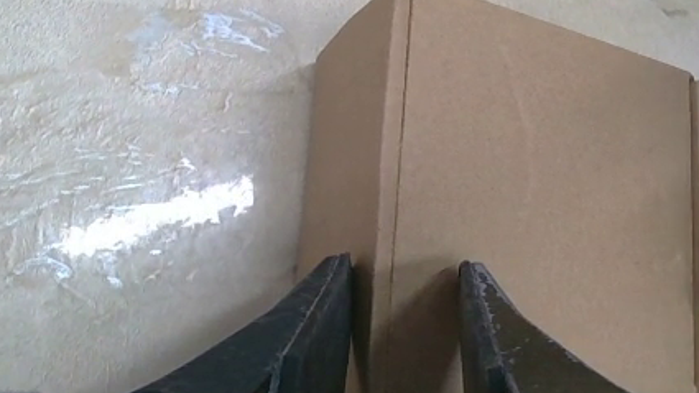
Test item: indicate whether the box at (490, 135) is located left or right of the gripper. Right
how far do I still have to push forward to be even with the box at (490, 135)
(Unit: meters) 0.033 meters
